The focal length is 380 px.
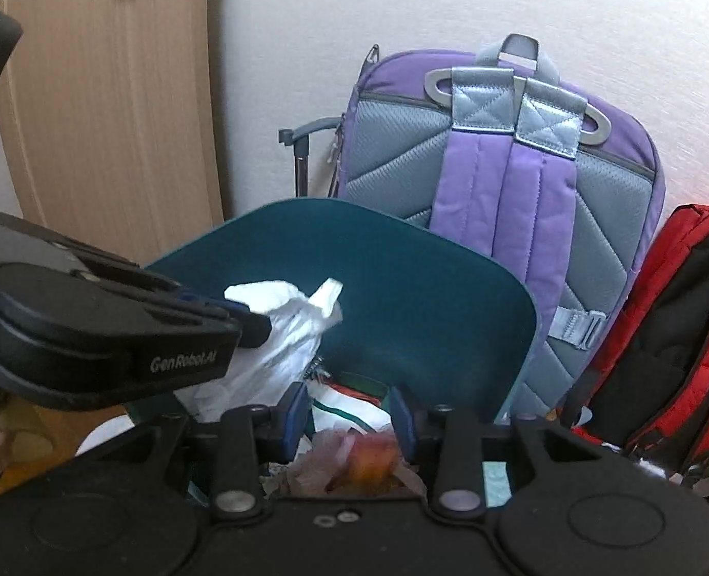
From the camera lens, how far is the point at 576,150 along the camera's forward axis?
0.765 ft

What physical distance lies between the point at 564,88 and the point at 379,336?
267 mm

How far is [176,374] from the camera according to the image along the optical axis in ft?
0.308

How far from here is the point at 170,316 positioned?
10.2 centimetres

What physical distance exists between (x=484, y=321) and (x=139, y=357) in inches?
9.32

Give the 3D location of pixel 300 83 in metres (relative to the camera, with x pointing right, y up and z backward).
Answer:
(-0.082, 0.313, -0.519)

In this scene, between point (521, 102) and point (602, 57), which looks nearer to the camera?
point (521, 102)

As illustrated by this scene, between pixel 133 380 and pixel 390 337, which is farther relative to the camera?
pixel 390 337

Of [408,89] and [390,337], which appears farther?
[390,337]

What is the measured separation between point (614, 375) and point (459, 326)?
258 millimetres

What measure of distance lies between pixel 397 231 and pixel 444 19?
0.307m

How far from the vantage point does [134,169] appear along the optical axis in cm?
61.2

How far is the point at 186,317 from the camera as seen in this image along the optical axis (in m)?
0.108

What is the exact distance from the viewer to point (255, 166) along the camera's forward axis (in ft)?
2.139

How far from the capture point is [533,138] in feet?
0.806

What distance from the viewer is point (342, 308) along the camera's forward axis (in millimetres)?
355

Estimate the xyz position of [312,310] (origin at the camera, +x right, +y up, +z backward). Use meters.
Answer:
(-0.024, -0.013, -0.220)
